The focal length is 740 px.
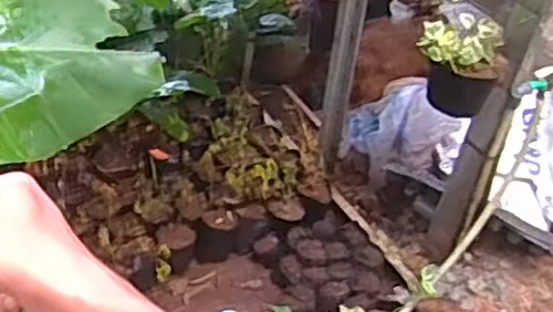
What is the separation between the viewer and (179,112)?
7.406ft

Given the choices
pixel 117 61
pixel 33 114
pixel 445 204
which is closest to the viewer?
pixel 33 114

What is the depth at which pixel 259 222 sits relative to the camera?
214.2 cm

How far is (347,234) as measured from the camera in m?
2.17

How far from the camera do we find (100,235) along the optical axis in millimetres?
1980

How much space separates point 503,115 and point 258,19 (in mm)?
934

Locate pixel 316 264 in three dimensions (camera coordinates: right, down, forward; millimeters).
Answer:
(115, 306, 2108)

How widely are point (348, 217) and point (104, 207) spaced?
703mm

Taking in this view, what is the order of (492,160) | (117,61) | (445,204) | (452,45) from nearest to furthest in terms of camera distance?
(117,61) < (452,45) < (492,160) < (445,204)

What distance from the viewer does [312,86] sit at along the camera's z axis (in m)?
2.64

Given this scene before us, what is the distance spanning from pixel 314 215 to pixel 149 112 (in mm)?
576

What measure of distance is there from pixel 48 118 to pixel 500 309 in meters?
1.51

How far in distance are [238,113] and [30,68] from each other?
1.58 meters

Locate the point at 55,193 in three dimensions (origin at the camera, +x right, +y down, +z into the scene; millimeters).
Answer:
(-601, 100, 2042)

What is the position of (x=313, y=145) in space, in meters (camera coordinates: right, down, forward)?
(0.113, -0.033, 2.249)

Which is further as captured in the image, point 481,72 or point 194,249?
point 194,249

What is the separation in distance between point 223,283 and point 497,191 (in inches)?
31.84

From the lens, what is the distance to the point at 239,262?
7.039 feet

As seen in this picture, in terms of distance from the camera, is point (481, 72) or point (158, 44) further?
point (158, 44)

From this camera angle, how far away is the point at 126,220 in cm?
203.9

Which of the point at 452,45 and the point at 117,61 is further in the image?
the point at 452,45

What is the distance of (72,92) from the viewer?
0.83 m

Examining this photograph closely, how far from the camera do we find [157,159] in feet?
7.17
